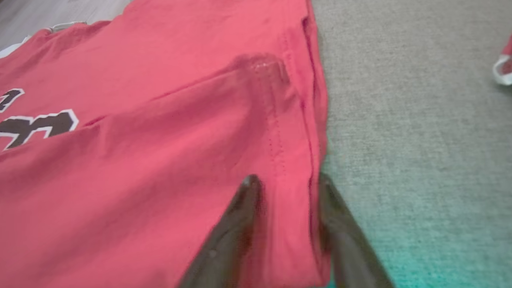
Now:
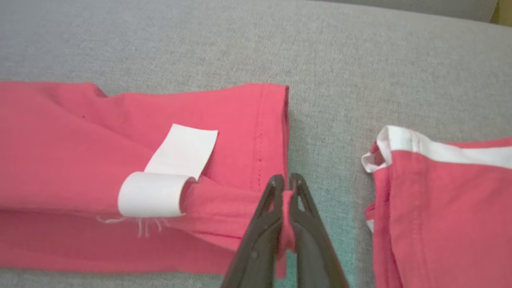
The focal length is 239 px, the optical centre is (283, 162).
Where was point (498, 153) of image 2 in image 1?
out of view
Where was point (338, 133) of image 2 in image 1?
[439, 59]
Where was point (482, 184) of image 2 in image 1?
out of view
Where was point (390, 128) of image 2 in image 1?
out of view
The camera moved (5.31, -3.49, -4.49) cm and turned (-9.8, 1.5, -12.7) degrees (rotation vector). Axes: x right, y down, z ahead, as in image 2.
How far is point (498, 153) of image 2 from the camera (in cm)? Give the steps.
Match in image 1: out of view, so can't triangulate
Estimated depth ~ 12.8 cm
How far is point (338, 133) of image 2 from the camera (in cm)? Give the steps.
Match in image 1: (439, 59)
Lens distortion: small
Corrected for the turn = (439, 59) rotated by (9.8, -1.5, 12.7) degrees = (467, 49)
Shift in x = 467 - 338 = 129 px
Pixels from centre = 467 - 283 = 184 px
Depth = (focal length * move right - pixels from centre * move ahead) / shift = (239 * 5.31 - 184 * (-4.49)) / 129 = (1269.09 - (-826.16)) / 129 = 2095.25 / 129 = 16.2 cm
